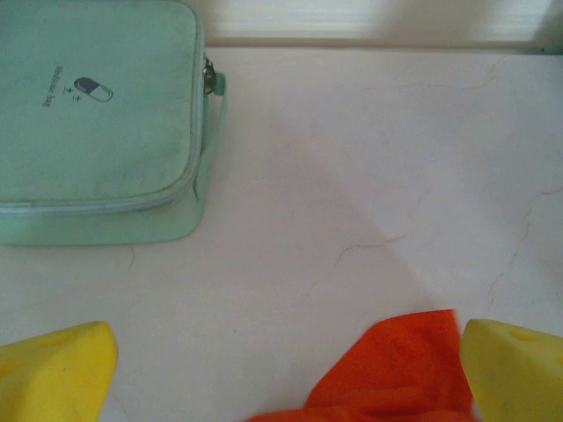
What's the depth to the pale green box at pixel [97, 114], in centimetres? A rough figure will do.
31 centimetres

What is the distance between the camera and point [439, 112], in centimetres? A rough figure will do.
45 centimetres

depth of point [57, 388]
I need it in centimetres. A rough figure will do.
7 centimetres

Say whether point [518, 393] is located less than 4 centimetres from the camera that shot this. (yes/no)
No

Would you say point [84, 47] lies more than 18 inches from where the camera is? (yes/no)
No

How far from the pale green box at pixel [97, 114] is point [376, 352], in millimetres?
339 millimetres

